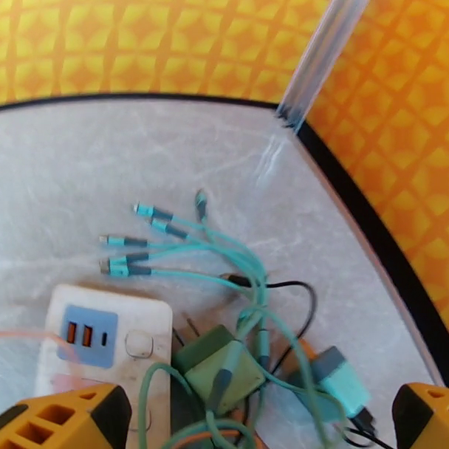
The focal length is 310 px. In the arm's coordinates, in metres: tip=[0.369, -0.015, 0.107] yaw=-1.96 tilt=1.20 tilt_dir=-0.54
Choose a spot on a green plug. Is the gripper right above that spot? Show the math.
Green plug: pixel (218, 369)
Spot straight below the gripper: (231, 412)
Error right in the picture ≈ -0.003 m
Error up in the picture ≈ 0.025 m
Picture right, in the arm's axes = (cos(yaw), sin(yaw)) = (cos(-1.96), sin(-1.96)) = (-0.379, -0.925)
Picture up, in the arm's axes = (-sin(yaw), cos(yaw)) = (0.925, -0.379)
Move = error right × picture right + error up × picture up = -0.003 × (-0.379, -0.925) + 0.025 × (0.925, -0.379) = (0.024, -0.007) m
New position = tip + move = (0.369, -0.015) + (0.024, -0.007) = (0.393, -0.022) m
Distance to move = √(0.024² + (-0.007)²) = 0.025 m
Lined up (within 0.02 m)? 0.025 ≥ 0.02, so no
